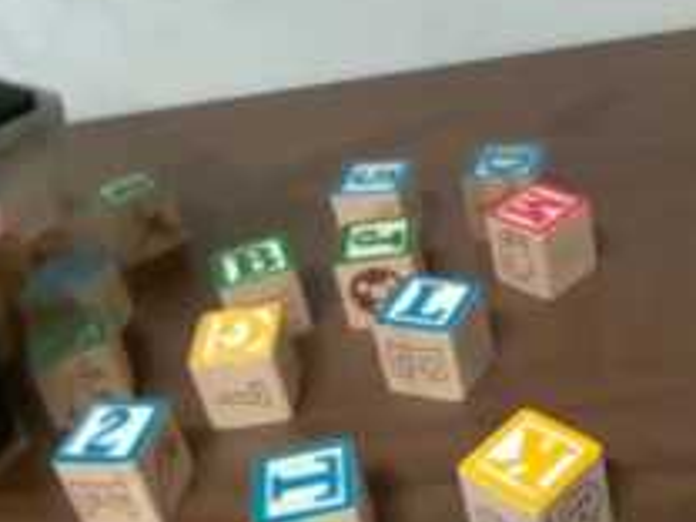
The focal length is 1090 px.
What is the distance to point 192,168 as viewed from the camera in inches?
22.59

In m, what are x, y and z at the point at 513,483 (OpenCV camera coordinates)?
(0.045, 0.060, 0.292)

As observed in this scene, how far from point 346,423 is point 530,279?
0.299ft

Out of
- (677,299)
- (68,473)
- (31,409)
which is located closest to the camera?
(68,473)

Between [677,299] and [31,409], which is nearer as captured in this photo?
[677,299]

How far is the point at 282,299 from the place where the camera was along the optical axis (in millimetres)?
415

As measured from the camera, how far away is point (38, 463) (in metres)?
0.397

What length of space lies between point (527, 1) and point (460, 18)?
38 millimetres

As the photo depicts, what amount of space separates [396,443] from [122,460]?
0.286ft

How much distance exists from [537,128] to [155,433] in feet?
0.863

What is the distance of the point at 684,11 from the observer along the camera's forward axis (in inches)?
22.99

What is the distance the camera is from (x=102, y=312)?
41.4cm

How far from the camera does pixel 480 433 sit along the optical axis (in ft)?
1.167

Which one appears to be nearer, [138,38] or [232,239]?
[232,239]

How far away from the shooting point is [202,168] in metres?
0.571

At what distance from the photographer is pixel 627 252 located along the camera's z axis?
0.424 meters

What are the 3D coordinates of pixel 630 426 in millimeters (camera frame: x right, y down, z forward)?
(91, 53, 342)

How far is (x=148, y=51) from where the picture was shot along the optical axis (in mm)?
635

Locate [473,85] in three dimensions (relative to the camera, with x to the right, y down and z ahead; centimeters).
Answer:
(6.9, -9.6, 58.8)

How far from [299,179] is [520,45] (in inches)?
6.38

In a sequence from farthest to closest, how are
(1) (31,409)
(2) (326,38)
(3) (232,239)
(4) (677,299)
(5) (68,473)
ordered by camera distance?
(2) (326,38), (3) (232,239), (1) (31,409), (4) (677,299), (5) (68,473)

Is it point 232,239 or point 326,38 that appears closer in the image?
point 232,239

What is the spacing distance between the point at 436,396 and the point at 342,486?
7.8cm
